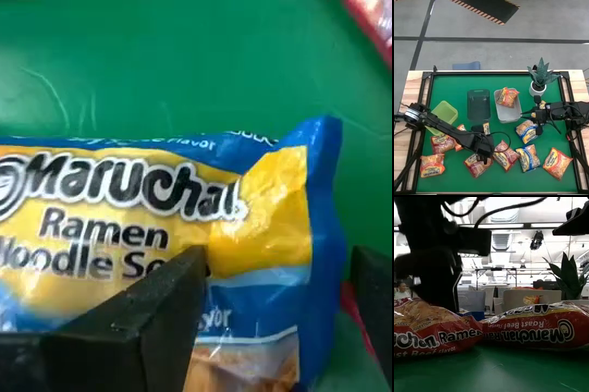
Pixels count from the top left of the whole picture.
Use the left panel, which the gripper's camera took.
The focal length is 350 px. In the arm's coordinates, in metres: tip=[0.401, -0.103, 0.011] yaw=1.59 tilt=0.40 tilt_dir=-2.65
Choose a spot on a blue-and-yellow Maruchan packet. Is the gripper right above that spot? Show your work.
Blue-and-yellow Maruchan packet: at (146, 218)
Spot straight below the gripper: (279, 261)
Error right in the picture: about -0.035 m
Error up in the picture: about 0.014 m
Picture right, in the arm's axes = (cos(yaw), sin(yaw)) = (cos(1.59), sin(1.59)) = (-0.019, 1.000)
Picture up, in the arm's axes = (-sin(yaw), cos(yaw)) = (-1.000, -0.019)
Move = error right * picture right + error up * picture up = -0.035 * (-0.019, 1.000) + 0.014 * (-1.000, -0.019) = (-0.013, -0.035) m
New position = tip + move = (0.401, -0.103) + (-0.013, -0.035) = (0.388, -0.138) m
Distance to move = sqrt((-0.013)^2 + (-0.035)^2) = 0.037 m
Lined up (within 0.02 m)? 0.037 >= 0.02, so no
